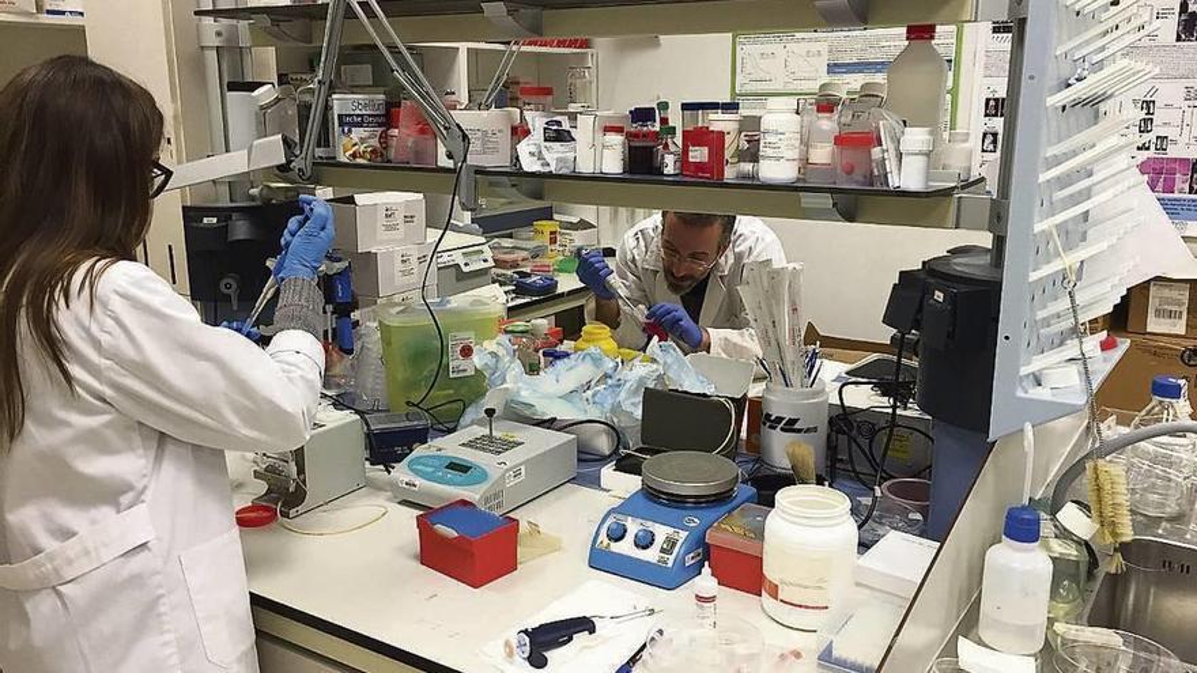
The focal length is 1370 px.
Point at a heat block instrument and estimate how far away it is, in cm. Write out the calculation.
Position in the image: (487, 467)
Opposite edges: (391, 480), (577, 453)
Size in pixels = sqrt((577 - 391)^2 + (480 - 453)^2) = 188 px
Real size: about 28.1 cm
Depth = focal length * real size / size in pixels = 1370 * 28.1 / 188 = 204.8 cm
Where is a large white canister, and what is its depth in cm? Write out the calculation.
Position in the image: (808, 558)
Opposite edges: (803, 630), (814, 486)
Size in pixels = sqrt((814 - 803)^2 + (630 - 486)^2) = 144 px
Real size: about 18.0 cm
Depth = focal length * real size / size in pixels = 1370 * 18.0 / 144 = 171.2 cm
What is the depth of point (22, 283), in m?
1.62
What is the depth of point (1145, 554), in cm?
177.7
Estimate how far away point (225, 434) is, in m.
1.68
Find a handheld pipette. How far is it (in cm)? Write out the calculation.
Position in the image: (274, 278)
Opposite edges: (246, 333), (309, 204)
Size in pixels = sqrt((309 - 246)^2 + (333 - 204)^2) = 144 px
Real size: about 20.8 cm
Depth = focal length * real size / size in pixels = 1370 * 20.8 / 144 = 197.9 cm
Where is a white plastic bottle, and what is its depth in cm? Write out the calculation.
Position in the image: (1016, 586)
Opposite edges: (1011, 653), (1022, 507)
Size in pixels = sqrt((1022 - 1011)^2 + (653 - 507)^2) = 146 px
Real size: about 17.3 cm
Depth = focal length * real size / size in pixels = 1370 * 17.3 / 146 = 162.3 cm
